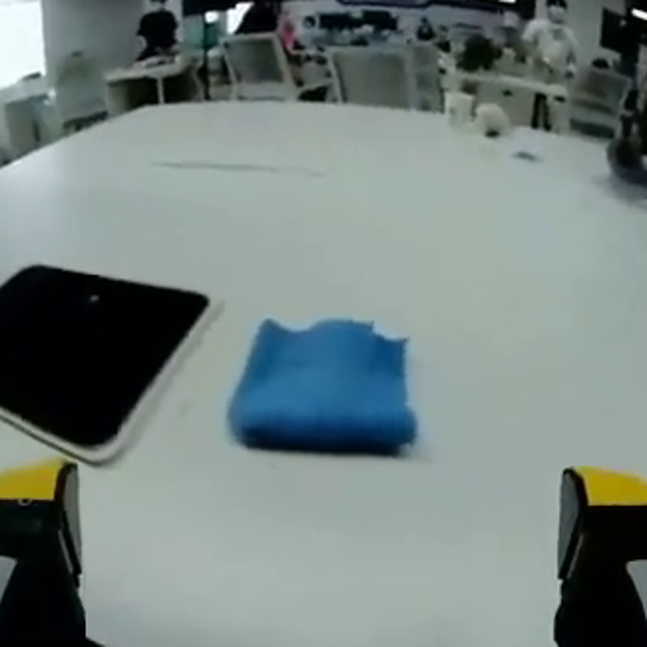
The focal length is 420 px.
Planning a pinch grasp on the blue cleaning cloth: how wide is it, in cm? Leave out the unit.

9.8

